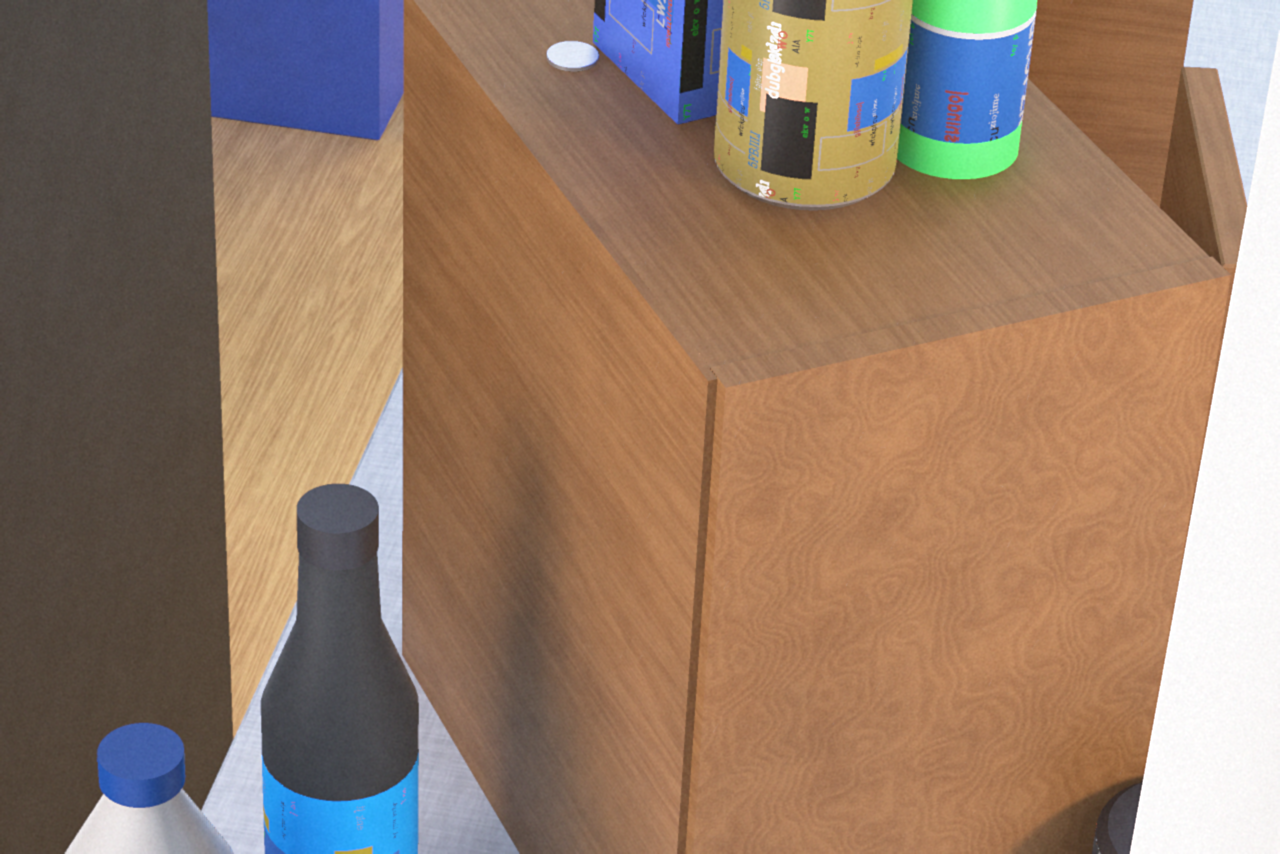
How much further from the lens than the surface at x=525, y=795 is the surface at x=73, y=795? Use m. Number only. -> 0.87
What is the distance between the camera and the bottle seen at x=339, y=698? Use m. Number only. -> 1.28
Give me the direct distance from the coin seen at x=572, y=56 to the bottle seen at x=339, y=698. Use m. Number only. -> 0.26
Please compute the straight-line distance between the surface at x=333, y=581 and the surface at x=490, y=680. Use m. Number only. -> 0.19
Can you estimate how far the surface at x=224, y=227 is from the surface at x=73, y=795? Use m. Number only. -> 1.29
Straight-line distance, the surface at x=271, y=776 to the surface at x=525, y=795? Use m. Number only. -> 0.15
